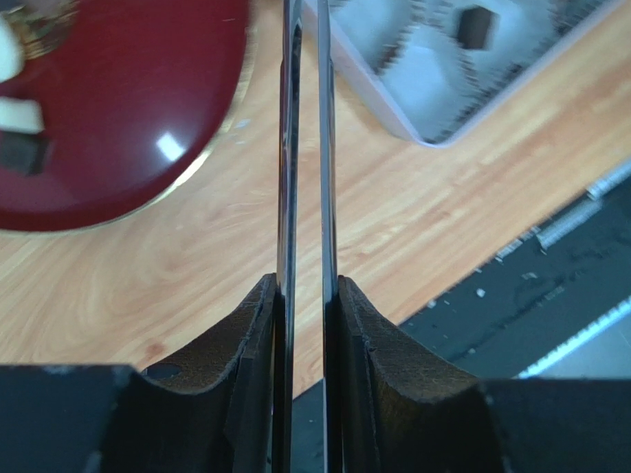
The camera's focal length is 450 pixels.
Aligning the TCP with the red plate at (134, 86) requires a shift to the left.
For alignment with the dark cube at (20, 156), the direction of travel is left.
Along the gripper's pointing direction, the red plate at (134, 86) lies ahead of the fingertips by 7.4 inches.
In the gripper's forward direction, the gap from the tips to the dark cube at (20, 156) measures 5.6 inches.
